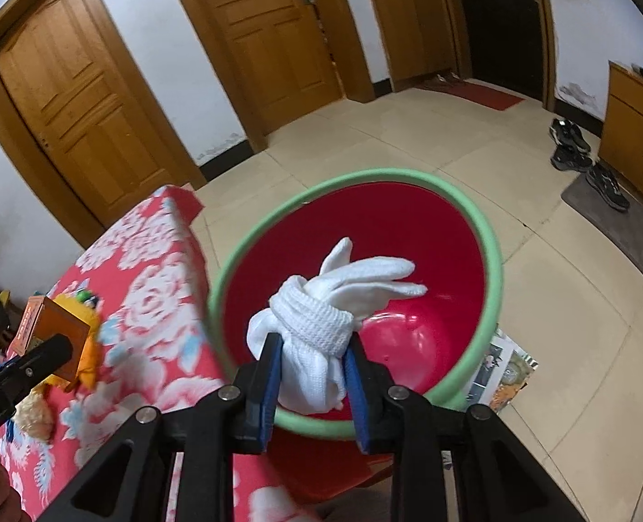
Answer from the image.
### When you look at this photo, can you tell me which of the two, the spot at [438, 321] or the red bin at pixel [399, 236], is positioned farther away from the camera that took it?
spot at [438, 321]

### Distance of the white glove at pixel [331, 318] from the lens? In cm, please. Just the number.
10.4

### From the camera, how far is the spot at [342, 65]? In cm, please. Just the number.
170.9

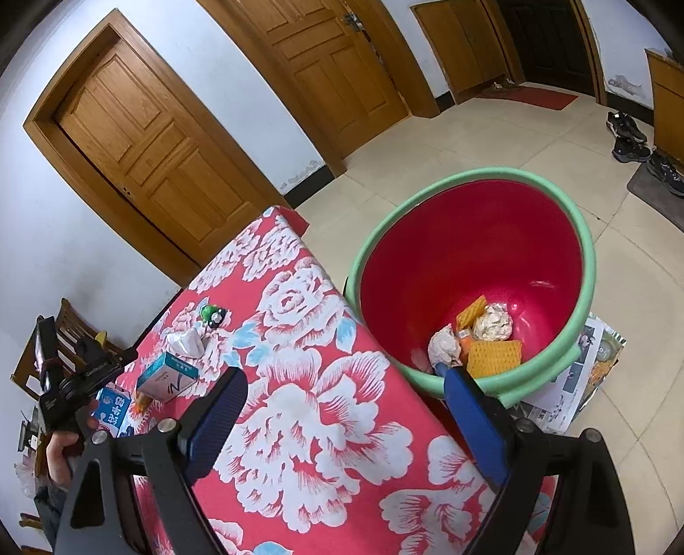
### When you look at this photo, can you tell me which of the two, the spot at [147, 205] or the white bag at pixel [186, 342], is positioned farther away from the camera that took it?
spot at [147, 205]

### Distance of the spot at [559, 367] from the lens? In cm, please. Just the number.
14.3

### From the camera, how far is the light blue box at pixel [166, 378]? In cm, please. Just the number.
25.6

